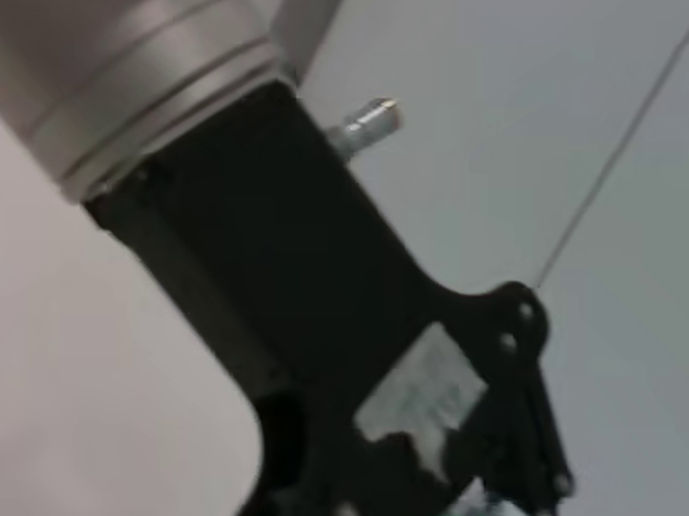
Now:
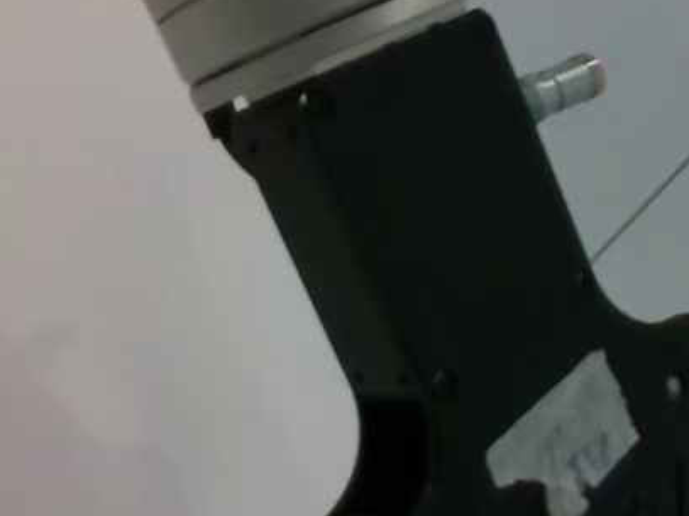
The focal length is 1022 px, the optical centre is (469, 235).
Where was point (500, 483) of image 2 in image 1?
[371, 438]
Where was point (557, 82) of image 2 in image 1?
[361, 123]
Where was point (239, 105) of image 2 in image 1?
[104, 190]
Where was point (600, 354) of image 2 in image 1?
[437, 325]
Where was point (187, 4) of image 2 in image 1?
[40, 121]
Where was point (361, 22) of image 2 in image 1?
[172, 106]
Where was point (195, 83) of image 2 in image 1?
[61, 180]
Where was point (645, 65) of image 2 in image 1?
[536, 113]
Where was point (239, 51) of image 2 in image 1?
[85, 147]
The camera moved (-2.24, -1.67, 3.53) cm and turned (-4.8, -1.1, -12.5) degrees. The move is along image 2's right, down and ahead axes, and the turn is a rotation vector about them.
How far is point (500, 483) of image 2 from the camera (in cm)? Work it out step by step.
Same point in image 1: (371, 438)
Lens distortion: small
Without the rotation = (371, 438) rotated by (4.8, 1.1, 12.5) degrees = (360, 327)
Shift in y = 327 - 483 = -156 px
Pixels from centre = 327 - 235 = 92 px
Depth = (focal length · move down - pixels from centre · move ahead) / shift = (1022 · (-1.67) - 92 · 3.53) / (-156) = (-1706.74 - 324.76) / (-156) = -2031.5 / (-156) = 13.0 cm
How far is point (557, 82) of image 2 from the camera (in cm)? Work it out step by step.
Same point in image 1: (361, 123)
Lens distortion: small
Without the rotation = (361, 123) rotated by (4.8, 1.1, 12.5) degrees = (416, 17)
Shift in x = 416 - 557 = -141 px
Pixels from centre = 416 - 469 = -53 px
Depth = (focal length · move right - pixels from centre · move ahead) / shift = (1022 · (-2.24) - (-53) · 3.53) / (-141) = (-2289.28 - (-187.09)) / (-141) = -2102.19 / (-141) = 14.9 cm
